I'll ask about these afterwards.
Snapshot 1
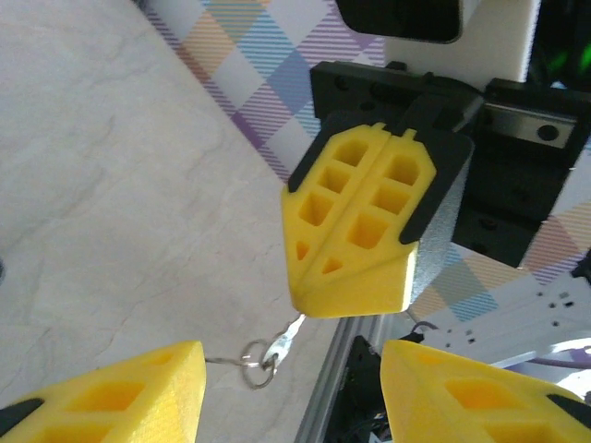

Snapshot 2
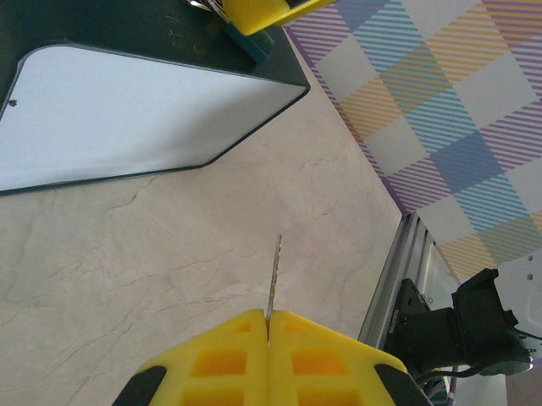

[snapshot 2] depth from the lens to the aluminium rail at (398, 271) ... 493 millimeters
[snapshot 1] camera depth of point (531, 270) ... 695 millimeters
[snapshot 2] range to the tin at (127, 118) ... 156 millimeters
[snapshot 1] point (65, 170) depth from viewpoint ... 400 millimeters
